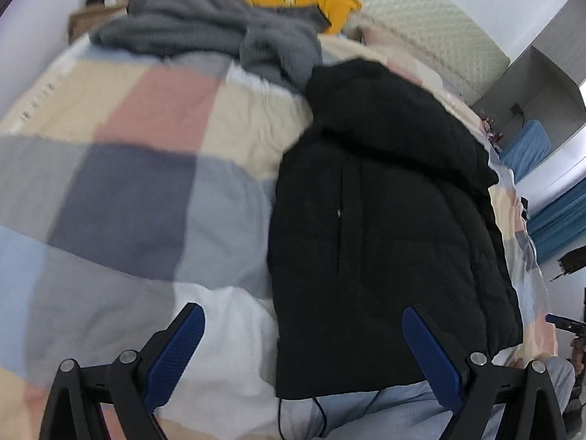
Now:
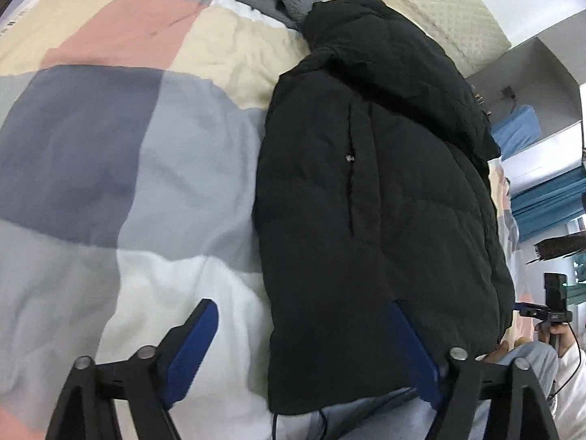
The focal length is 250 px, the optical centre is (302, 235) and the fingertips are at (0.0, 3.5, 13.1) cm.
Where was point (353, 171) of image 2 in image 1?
[341, 223]
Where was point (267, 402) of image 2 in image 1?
[275, 389]
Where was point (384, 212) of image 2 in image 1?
[366, 252]
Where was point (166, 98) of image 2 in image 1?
[201, 177]
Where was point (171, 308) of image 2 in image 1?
[211, 321]
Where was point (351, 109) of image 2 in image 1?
[343, 171]
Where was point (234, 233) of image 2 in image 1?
[255, 272]
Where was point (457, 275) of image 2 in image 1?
[429, 298]
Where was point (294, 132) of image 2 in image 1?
[293, 199]
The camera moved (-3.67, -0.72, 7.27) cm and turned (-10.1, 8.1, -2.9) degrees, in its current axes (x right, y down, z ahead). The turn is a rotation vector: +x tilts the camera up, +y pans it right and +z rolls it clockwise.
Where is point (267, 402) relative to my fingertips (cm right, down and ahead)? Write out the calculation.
Match in image 1: (275, 389)
Lens distortion: significant, but it mostly cancels in the depth
With the camera's turn undone = (275, 389) rotated by (10.1, -8.1, 2.9) degrees = (236, 334)
Parallax in y = 334 - 402 = -68 px
Pixels from centre = 334 - 235 = 99 px
Depth = (focal length × move down - pixels from centre × move ahead) / parallax = (250 × (-0.72) - 99 × 7.27) / (-68) = (-180 - 719.73) / (-68) = -899.73 / (-68) = 13.2 cm
Right of the camera ≈ -2.2 cm
Down from the camera ≈ 10.6 cm
From the fingertips = (right, down, depth) - fingertips = (-2.2, 10.6, 13.2) - (0.0, 3.5, 13.1) = (-2.2, 7.1, 0.1) cm
Would closing now pinch that exact spot? no
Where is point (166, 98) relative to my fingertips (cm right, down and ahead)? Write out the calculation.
Match in image 1: (201, 177)
Lens distortion: too large to triangulate
Depth ≈ 16.0 cm
Right of the camera ≈ -11.2 cm
Down from the camera ≈ -11.2 cm
From the fingertips = (right, down, depth) - fingertips = (-11.2, -11.2, 16.0) - (0.0, 3.5, 13.1) = (-11.2, -14.7, 2.9) cm
Would closing now pinch that exact spot? no
